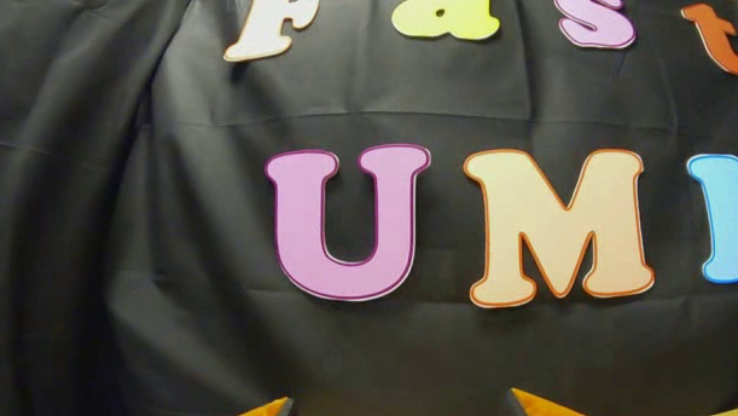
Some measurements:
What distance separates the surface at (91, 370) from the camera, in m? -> The surface at (91, 370) sits about 0.60 metres away.
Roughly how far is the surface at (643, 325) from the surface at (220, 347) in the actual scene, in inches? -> Just about 31 inches.
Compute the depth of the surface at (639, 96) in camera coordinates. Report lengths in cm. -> 61 centimetres or so.
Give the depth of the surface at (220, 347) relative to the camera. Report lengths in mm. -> It's about 668 millimetres away.
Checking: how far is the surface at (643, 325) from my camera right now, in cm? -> Close to 51 centimetres.
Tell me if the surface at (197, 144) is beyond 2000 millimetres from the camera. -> no
